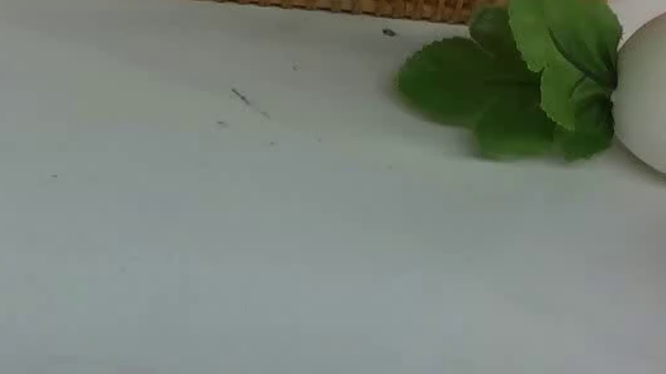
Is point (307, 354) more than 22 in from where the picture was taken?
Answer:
no
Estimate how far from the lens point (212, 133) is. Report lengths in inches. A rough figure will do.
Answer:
In this image, the depth of point (212, 133) is roughly 12 in.
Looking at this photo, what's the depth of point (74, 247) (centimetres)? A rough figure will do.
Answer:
The distance between the lens and point (74, 247) is 26 cm.
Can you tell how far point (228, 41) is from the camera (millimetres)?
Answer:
The depth of point (228, 41) is 327 mm.
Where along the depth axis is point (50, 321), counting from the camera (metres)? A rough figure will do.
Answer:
The distance between the lens and point (50, 321) is 0.24 m.
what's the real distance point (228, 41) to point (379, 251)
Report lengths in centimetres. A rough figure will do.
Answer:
The actual distance between point (228, 41) and point (379, 251) is close to 8 cm.
